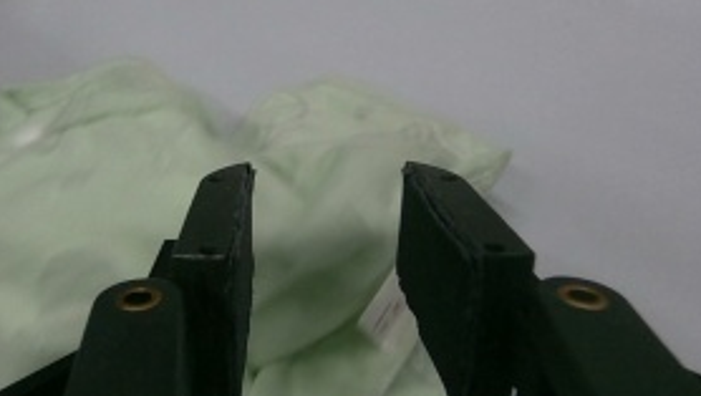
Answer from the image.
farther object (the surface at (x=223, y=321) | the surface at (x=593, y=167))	the surface at (x=593, y=167)
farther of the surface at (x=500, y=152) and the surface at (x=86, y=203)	the surface at (x=500, y=152)
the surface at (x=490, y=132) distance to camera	0.215 m
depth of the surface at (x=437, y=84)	0.230 m
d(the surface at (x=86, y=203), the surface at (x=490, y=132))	0.149 m
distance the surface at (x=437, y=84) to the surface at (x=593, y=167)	0.066 m
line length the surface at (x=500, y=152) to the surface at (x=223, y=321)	0.157 m
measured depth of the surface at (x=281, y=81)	0.230 m
